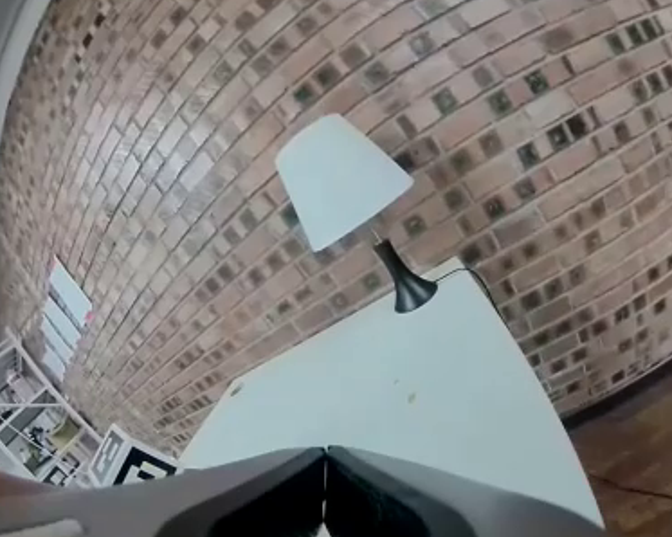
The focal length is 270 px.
<question>How far off is the spot at pixel (x=409, y=262) from whoever took this picture (centimetres)? Roughly is fine. Answer in a sentence.</question>
<answer>The photo places the spot at pixel (x=409, y=262) at a depth of 62 cm.</answer>
<question>Check which of the spot at pixel (x=426, y=164) and the spot at pixel (x=90, y=316) is farther from the camera. Answer in a sentence.</question>
<answer>In terms of distance to the camera, between the spot at pixel (x=426, y=164) and the spot at pixel (x=90, y=316) the larger belongs to the spot at pixel (x=90, y=316).</answer>
<question>What's the depth of the spot at pixel (x=537, y=368) in this frame (centimetres)? Roughly is fine. Answer in a sentence.</question>
<answer>The camera sees the spot at pixel (x=537, y=368) at a depth of 63 cm.</answer>
